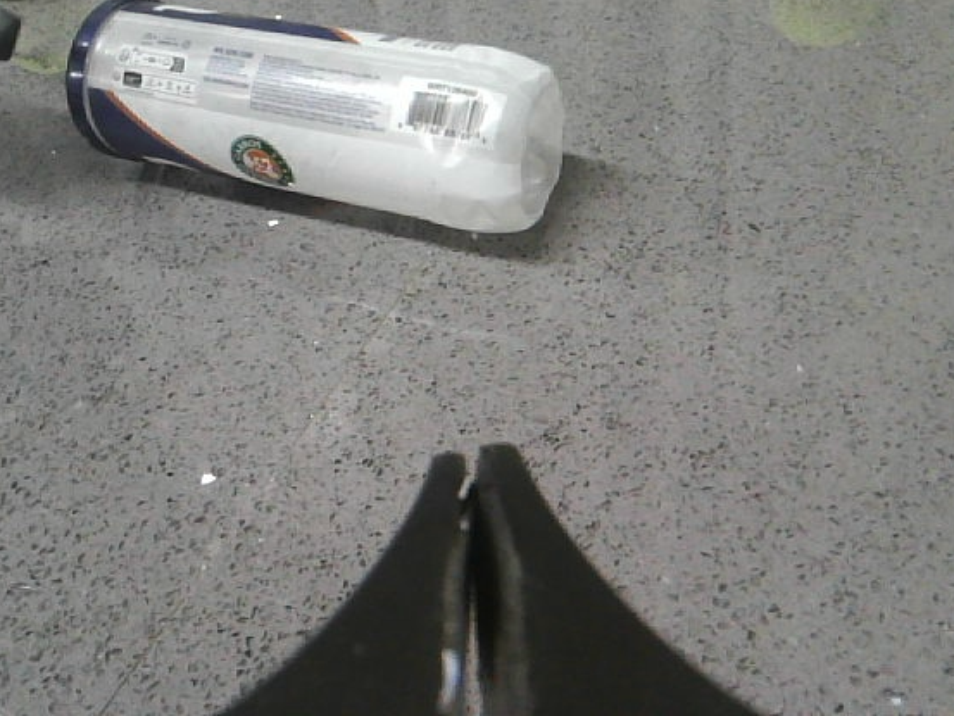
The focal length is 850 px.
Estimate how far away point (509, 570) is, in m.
0.082
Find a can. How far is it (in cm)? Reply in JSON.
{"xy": [435, 130], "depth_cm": 31.7}
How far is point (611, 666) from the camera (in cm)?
6.5
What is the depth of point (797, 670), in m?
0.232
